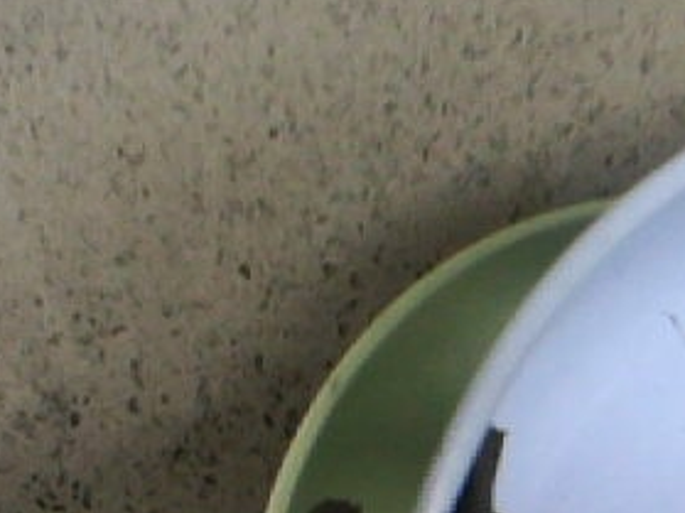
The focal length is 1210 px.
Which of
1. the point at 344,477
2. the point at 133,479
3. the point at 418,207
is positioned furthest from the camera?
the point at 418,207

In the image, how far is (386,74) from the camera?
24.4cm

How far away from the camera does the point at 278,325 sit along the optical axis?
0.742ft

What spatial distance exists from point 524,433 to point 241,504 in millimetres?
89

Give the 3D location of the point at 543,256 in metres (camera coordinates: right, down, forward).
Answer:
(0.030, 0.000, 0.179)

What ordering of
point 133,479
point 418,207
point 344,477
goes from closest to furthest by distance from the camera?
1. point 344,477
2. point 133,479
3. point 418,207

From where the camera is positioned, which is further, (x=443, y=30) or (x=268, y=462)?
(x=443, y=30)

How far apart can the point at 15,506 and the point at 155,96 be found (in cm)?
8.1

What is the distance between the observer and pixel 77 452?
0.708ft

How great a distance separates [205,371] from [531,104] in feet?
0.278

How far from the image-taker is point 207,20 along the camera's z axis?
0.798 ft

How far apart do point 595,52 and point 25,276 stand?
0.397ft

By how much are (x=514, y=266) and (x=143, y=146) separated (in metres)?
0.087

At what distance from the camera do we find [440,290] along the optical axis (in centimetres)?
17.4

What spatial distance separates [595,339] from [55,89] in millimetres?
134

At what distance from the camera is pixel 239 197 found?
233 mm

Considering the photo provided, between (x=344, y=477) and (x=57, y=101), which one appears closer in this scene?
(x=344, y=477)

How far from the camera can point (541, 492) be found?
5.62 inches

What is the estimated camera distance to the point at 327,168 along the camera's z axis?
23.6cm

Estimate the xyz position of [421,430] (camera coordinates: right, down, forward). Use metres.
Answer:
(0.012, 0.026, 0.176)

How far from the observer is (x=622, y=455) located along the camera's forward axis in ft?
0.476

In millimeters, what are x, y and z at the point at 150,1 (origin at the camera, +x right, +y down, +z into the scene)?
(-37, -50, 243)

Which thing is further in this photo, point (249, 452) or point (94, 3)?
point (94, 3)
